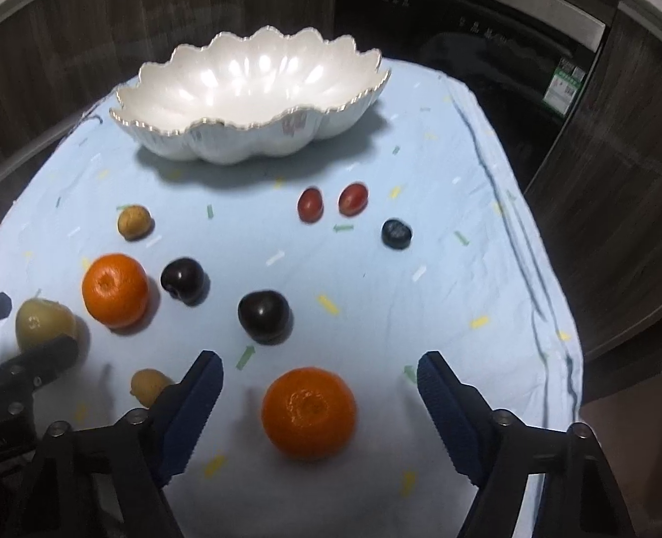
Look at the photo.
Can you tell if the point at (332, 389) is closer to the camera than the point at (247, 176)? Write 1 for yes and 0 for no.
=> 1
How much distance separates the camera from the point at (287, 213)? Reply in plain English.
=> The depth is 22.6 centimetres.
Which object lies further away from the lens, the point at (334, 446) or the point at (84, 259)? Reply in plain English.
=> The point at (84, 259), it's more distant.
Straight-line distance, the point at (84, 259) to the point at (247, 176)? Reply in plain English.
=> I'd say 15.7 centimetres.
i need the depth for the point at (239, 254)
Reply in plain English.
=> It's roughly 20.2 centimetres from the lens.
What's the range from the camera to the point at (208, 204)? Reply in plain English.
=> Somewhere near 22.7 centimetres.
